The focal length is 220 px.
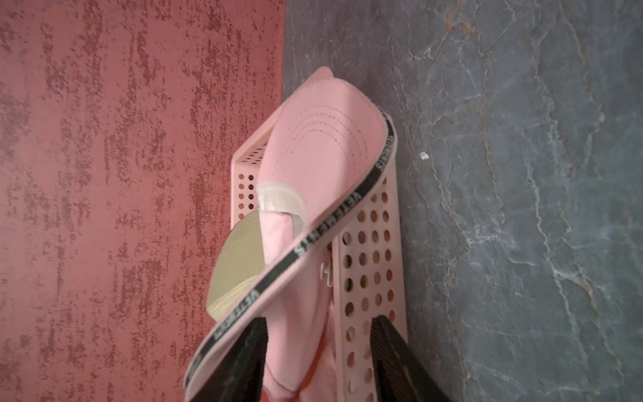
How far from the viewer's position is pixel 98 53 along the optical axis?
0.980 feet

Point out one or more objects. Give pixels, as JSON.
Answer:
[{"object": "black lettered band", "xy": [312, 240]}]

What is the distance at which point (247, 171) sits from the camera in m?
0.367

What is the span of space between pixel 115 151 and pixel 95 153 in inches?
0.78

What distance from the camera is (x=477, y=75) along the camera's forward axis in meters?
0.158

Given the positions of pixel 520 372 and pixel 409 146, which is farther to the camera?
pixel 409 146

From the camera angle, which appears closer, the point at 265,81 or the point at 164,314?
the point at 164,314

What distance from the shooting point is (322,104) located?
145mm

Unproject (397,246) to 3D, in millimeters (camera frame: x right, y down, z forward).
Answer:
(66, 37, 191)

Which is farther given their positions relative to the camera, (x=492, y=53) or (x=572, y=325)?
(x=492, y=53)

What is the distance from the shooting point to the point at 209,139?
380 mm

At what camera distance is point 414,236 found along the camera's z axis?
19.1 cm

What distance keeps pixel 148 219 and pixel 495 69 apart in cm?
42.6

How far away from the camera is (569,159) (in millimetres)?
121

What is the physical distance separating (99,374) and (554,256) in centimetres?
50.3

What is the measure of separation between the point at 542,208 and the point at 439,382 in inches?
5.30

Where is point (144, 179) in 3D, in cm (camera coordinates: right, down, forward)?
(-25.5, -2.8, 33.0)

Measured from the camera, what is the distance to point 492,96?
15.0 centimetres
